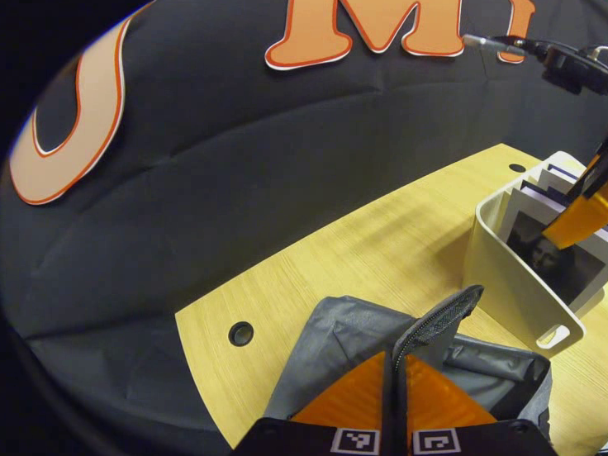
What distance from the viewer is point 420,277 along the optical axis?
46.1 cm

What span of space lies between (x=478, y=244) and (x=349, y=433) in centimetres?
34.7

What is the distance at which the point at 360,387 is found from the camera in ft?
0.327

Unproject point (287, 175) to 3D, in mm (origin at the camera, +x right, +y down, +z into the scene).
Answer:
(-33, -106, 473)

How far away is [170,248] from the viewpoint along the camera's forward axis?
45.1cm

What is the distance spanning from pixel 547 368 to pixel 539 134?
113.8 centimetres

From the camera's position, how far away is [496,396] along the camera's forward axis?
0.736 ft

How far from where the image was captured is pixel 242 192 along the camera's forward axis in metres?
0.454

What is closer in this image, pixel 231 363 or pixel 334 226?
pixel 231 363

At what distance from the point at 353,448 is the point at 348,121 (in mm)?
484

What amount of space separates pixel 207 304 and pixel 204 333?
80 mm

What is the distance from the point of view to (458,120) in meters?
0.549

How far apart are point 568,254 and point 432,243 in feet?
1.048

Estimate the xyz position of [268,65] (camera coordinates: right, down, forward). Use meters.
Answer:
(-0.072, -0.251, 0.302)

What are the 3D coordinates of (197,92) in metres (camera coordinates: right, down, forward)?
(-0.160, -0.202, 0.295)

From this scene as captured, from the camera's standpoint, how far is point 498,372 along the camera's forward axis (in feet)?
0.806

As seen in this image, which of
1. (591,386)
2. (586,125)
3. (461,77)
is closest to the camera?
(591,386)

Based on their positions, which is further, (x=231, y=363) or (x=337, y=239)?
(x=337, y=239)

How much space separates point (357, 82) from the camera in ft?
1.237

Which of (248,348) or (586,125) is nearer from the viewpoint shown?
(248,348)

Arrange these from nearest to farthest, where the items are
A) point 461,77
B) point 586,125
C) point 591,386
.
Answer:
point 591,386, point 461,77, point 586,125

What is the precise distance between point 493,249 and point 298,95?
38.3 centimetres

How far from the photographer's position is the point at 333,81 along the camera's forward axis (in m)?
0.361
